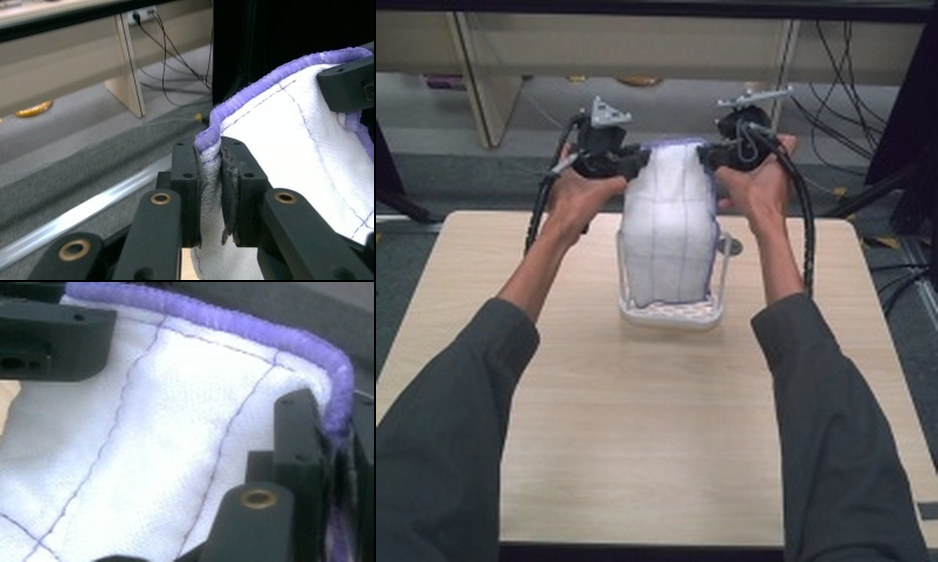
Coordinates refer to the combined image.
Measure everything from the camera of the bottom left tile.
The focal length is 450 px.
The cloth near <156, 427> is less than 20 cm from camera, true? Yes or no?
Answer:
yes
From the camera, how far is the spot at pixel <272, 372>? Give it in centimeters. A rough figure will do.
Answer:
11 cm
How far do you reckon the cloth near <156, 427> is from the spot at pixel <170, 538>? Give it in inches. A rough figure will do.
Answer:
1 in
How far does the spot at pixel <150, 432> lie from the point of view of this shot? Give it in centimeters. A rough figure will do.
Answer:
11 cm
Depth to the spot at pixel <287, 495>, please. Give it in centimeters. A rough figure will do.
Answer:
7 cm
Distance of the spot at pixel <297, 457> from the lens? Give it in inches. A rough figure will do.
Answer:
3 in
